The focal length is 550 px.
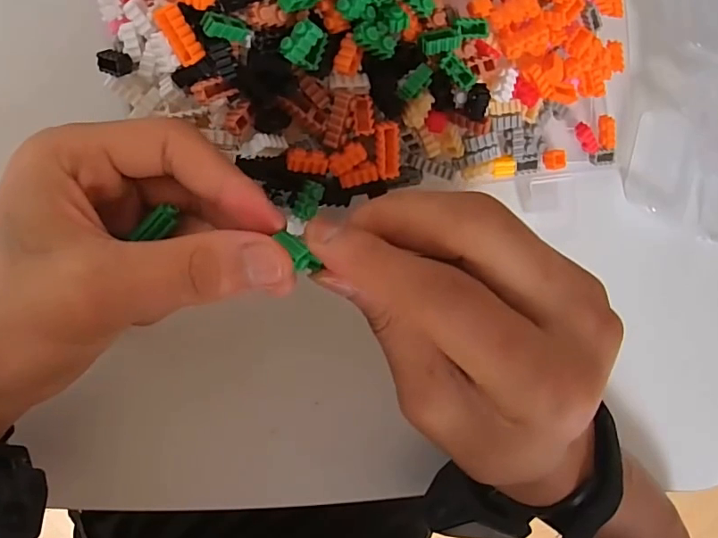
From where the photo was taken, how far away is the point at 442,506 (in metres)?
0.230

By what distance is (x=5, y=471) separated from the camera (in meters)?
0.151

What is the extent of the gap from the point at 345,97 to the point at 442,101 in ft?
0.126

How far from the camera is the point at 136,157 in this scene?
150mm

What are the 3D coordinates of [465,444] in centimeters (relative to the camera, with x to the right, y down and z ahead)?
(3.6, 5.4, 16.7)

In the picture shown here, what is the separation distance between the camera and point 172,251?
0.146m

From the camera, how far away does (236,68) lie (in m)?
0.171

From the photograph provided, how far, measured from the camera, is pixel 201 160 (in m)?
0.153

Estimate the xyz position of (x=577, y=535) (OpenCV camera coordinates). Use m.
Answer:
(0.101, 0.106, 0.202)

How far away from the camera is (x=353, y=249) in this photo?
0.496ft

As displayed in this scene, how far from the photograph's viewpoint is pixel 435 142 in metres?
0.215

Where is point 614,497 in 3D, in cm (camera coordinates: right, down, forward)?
(12.0, 9.2, 20.8)

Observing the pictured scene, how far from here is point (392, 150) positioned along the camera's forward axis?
203 millimetres
